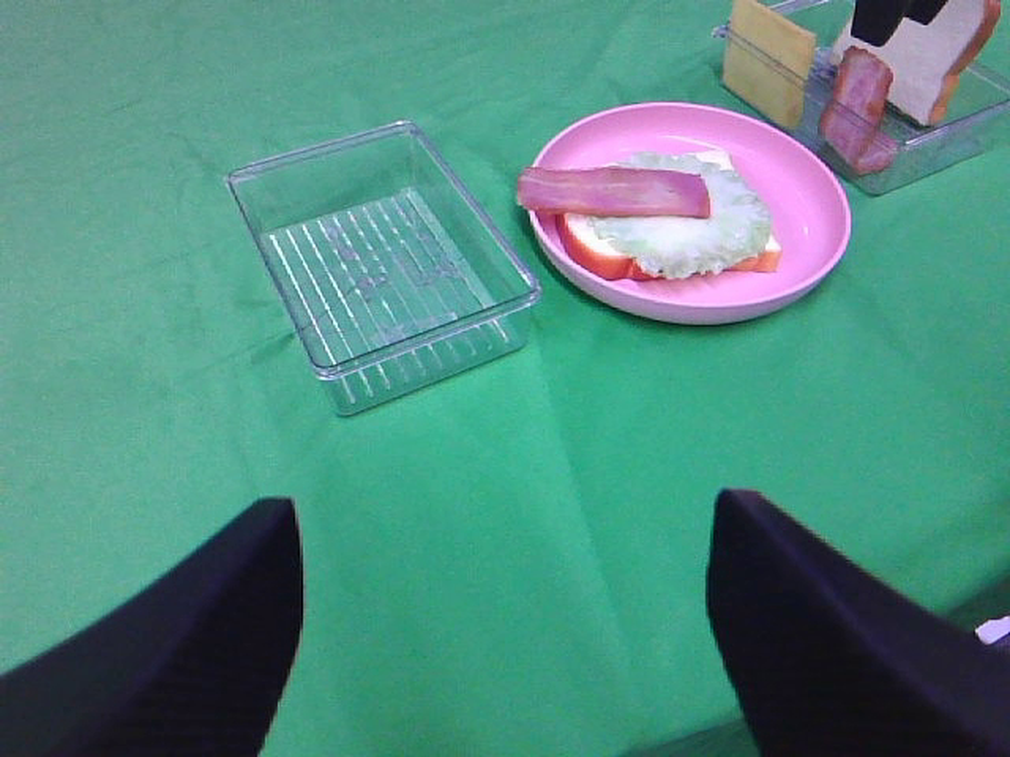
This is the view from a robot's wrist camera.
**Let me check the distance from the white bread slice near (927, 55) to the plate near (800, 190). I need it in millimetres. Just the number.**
167

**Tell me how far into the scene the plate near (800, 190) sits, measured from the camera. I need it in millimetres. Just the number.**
543

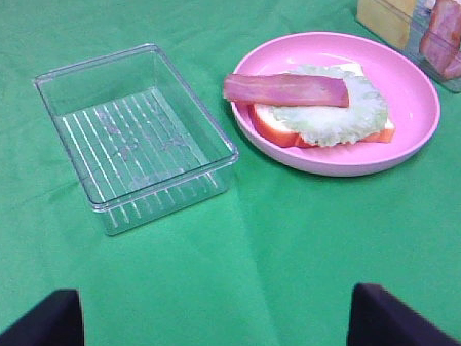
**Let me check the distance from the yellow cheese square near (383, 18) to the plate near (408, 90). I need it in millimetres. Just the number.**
122

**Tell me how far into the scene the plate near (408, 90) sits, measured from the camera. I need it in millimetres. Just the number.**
543

